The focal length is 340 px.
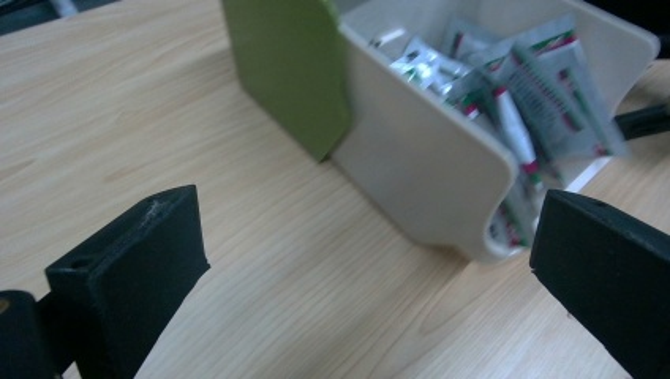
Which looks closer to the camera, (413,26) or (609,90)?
(609,90)

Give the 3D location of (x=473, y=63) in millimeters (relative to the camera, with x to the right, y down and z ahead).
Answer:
(102, -93, 253)

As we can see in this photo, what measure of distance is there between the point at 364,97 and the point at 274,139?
0.388ft

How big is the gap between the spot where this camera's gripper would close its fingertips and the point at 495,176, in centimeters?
6.2

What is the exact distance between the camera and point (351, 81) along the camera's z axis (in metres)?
0.18

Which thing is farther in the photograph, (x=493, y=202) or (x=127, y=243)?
(x=493, y=202)

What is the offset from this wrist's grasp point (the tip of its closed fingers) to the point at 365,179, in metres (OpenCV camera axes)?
(0.012, -0.015, 0.123)

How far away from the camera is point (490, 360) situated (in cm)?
19.3

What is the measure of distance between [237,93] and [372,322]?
227 millimetres

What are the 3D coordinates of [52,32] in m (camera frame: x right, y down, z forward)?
(-0.294, -0.165, 0.355)

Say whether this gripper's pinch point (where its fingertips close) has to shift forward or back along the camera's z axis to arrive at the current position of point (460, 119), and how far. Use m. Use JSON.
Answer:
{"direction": "forward", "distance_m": 0.026}

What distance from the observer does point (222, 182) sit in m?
0.26

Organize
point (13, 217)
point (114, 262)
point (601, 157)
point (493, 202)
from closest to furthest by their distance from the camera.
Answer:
point (114, 262) < point (493, 202) < point (601, 157) < point (13, 217)

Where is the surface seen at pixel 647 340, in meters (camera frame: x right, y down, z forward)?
(0.055, 0.027, 0.060)

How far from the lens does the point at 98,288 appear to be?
0.178ft

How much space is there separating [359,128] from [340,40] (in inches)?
2.10

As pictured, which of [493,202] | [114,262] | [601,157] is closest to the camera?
[114,262]

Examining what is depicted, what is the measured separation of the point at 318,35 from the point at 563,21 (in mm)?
144

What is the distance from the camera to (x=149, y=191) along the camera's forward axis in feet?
0.82

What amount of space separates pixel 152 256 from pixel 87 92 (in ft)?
1.05

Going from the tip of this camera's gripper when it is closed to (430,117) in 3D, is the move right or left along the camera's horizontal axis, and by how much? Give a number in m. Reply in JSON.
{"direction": "right", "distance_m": 0.032}

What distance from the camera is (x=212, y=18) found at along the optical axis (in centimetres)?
38.0

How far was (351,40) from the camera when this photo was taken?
166 mm

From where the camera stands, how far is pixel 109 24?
36.7cm

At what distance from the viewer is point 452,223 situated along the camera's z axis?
0.18m

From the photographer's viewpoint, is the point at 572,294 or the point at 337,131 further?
the point at 337,131

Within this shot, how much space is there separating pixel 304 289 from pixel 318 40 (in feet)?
0.47
